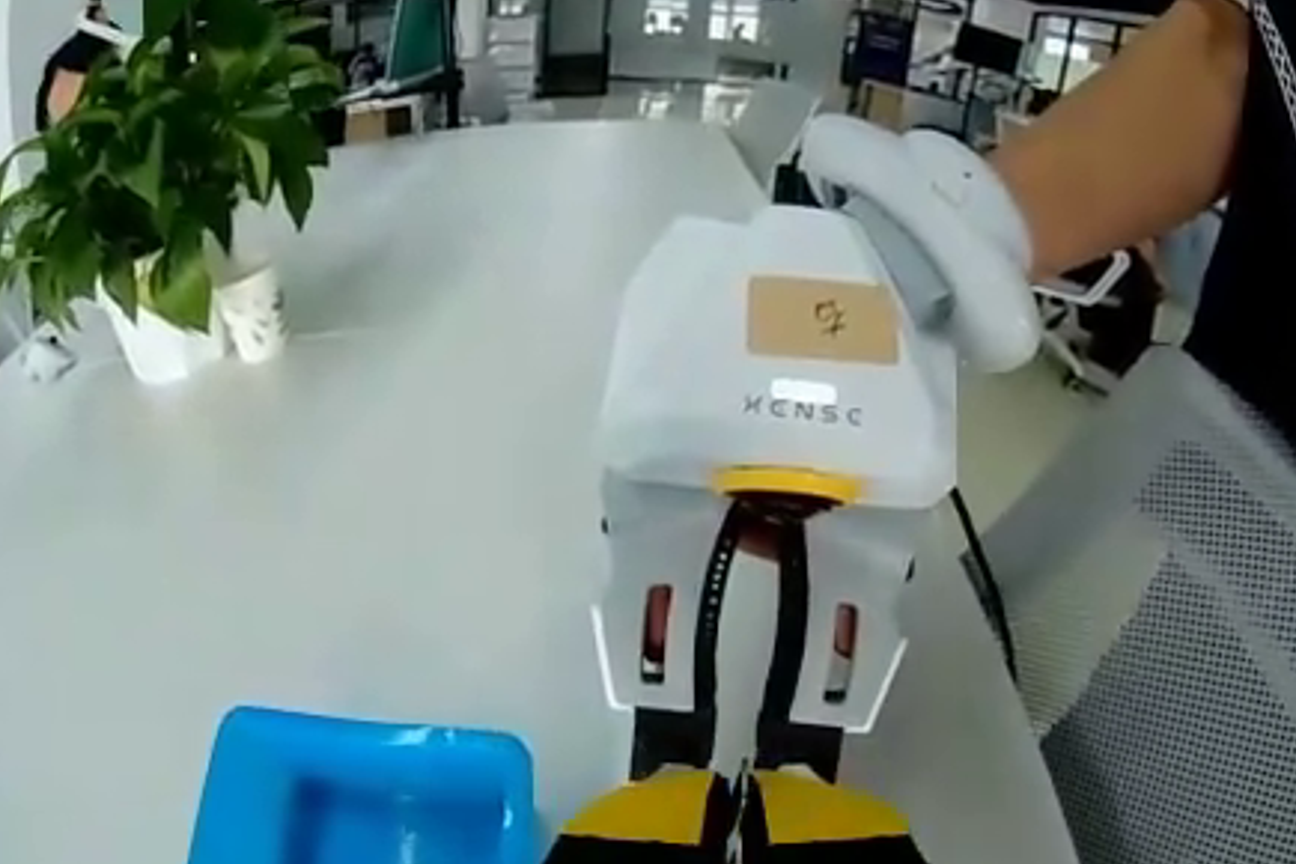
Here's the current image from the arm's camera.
Input: In the picture, would the blue container at pixel column 338, row 826 be moved right or left to get to the tan label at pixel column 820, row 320?
Output: Right.
Input: Against the blue container at pixel column 338, row 826, is the tan label nearer to or farther from the camera? Reply closer or farther.
Output: Closer.
Input: Given the blue container at pixel column 338, row 826, is the tan label down or up from it in the picture?
Output: Up.
